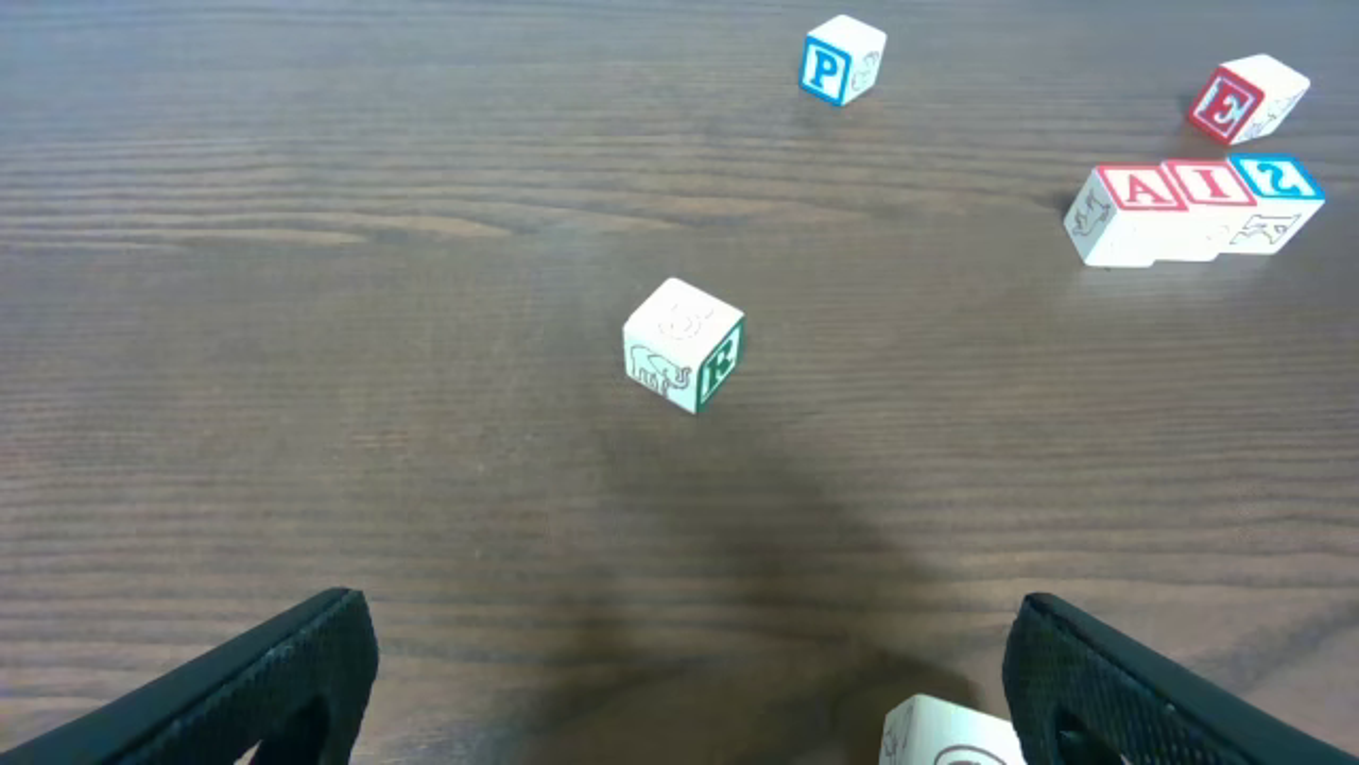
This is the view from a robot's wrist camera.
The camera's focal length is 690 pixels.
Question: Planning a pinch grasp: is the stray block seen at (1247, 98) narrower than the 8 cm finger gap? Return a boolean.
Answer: True

